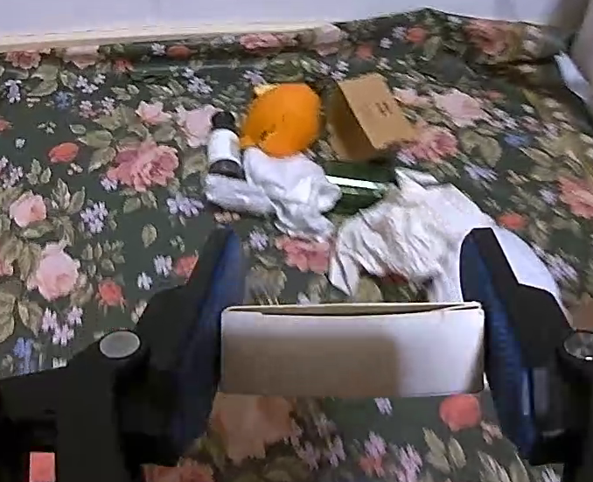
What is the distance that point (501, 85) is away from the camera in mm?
554

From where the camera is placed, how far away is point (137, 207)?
1.351 feet

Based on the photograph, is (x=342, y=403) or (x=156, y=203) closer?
(x=342, y=403)

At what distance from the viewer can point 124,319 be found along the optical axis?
1.152ft

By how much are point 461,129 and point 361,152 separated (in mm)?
142

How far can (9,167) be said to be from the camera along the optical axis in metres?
0.422

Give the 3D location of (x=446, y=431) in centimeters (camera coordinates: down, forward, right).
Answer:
(12.4, 31.6, 8.9)

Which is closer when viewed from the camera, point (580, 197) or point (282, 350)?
point (282, 350)

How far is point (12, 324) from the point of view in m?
0.336

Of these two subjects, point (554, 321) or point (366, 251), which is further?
point (366, 251)

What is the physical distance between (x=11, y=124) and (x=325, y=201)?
0.310 metres

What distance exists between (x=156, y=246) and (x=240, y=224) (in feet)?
0.219

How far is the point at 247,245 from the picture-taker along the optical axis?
0.400m

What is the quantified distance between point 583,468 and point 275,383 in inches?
2.21

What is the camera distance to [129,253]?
1.264ft

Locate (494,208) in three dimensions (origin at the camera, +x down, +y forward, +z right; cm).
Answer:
(-2.3, 43.7, 16.7)

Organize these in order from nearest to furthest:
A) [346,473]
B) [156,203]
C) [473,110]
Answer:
[346,473] → [156,203] → [473,110]

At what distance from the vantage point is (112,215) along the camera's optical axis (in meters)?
0.405

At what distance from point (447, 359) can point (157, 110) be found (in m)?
0.443

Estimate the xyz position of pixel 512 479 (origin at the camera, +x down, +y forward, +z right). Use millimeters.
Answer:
(156, 295, 126)

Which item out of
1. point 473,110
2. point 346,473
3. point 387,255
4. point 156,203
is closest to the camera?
point 346,473

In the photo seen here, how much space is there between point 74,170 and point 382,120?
26.0 cm

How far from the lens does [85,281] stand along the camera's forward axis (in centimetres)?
36.6
